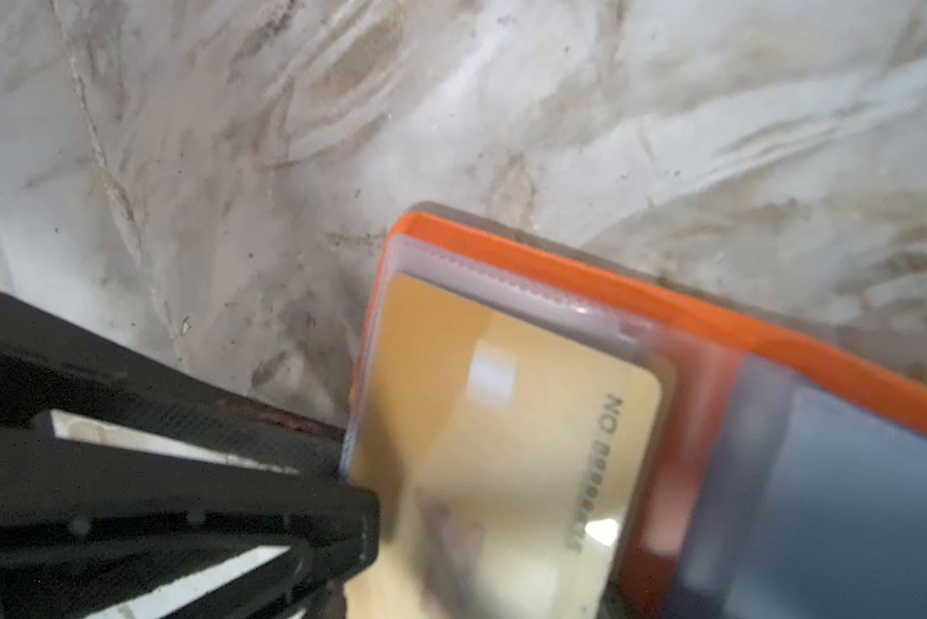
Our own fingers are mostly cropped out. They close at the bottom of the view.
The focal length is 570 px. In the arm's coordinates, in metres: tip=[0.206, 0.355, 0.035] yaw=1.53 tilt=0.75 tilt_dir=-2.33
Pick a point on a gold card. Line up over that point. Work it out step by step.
Gold card: pixel (505, 426)
Spot straight below the gripper: (482, 602)
Offset right in the image: about 0.005 m
Offset up in the image: about 0.029 m
Image right, in the arm's axes = (cos(yaw), sin(yaw)) = (cos(1.53), sin(1.53)) = (0.041, 0.999)
Image up, in the arm's axes = (-sin(yaw), cos(yaw)) = (-0.999, 0.041)
Move = offset right * image right + offset up * image up = 0.005 * (0.041, 0.999) + 0.029 * (-0.999, 0.041) = (-0.029, 0.006) m
New position = tip + move = (0.206, 0.355) + (-0.029, 0.006) = (0.177, 0.361) m
Length of the move = sqrt((-0.029)^2 + 0.006^2) = 0.030 m
Lined up before moving (within 0.02 m)? 0.030 >= 0.02, so no
